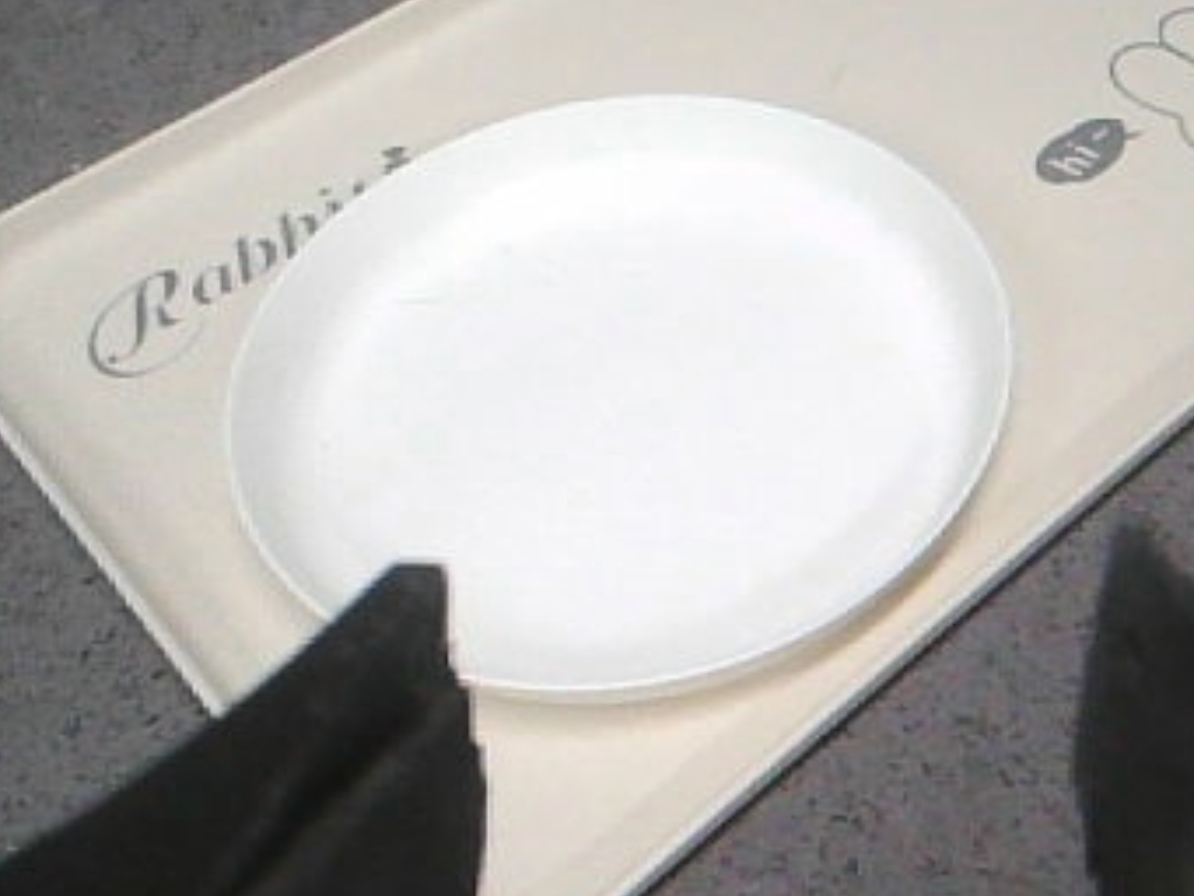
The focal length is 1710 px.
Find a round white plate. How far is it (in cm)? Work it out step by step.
Location: (639, 362)
Edge pixels: (229, 399), (1006, 399)
Span in the image = 1006 − 229 = 777 px
Real span ≈ 18.0 cm
Depth = focal length × real span / span in the image = 1710 × 18.0 / 777 = 39.6 cm
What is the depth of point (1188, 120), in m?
0.47
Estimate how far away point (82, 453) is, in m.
0.41
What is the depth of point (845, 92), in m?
0.49
